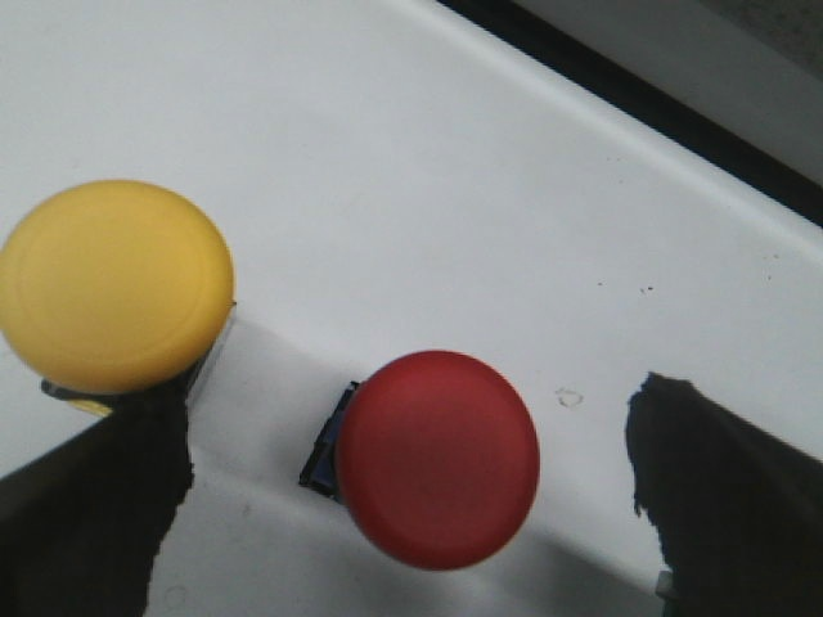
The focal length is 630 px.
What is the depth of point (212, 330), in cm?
11.3
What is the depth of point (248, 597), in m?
0.167
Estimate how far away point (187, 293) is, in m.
0.112
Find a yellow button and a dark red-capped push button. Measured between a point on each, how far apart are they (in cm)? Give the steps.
Yellow button: pixel (118, 275), depth ~ 11.0 cm
Dark red-capped push button: pixel (439, 455), depth ~ 11.5 cm
Difference across the image ~ 6.5 cm
Depth difference = 11.5 - 11.0 = 0.5 cm
Total distance = sqrt(difference across the image**2 + depth difference**2) = sqrt(6.5**2 + 0.5**2) = 6.5 cm
